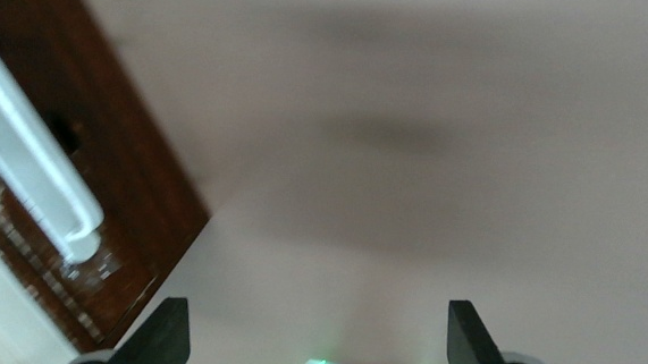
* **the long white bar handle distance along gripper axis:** 18 cm
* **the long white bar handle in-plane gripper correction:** 23 cm to the left, 1 cm up
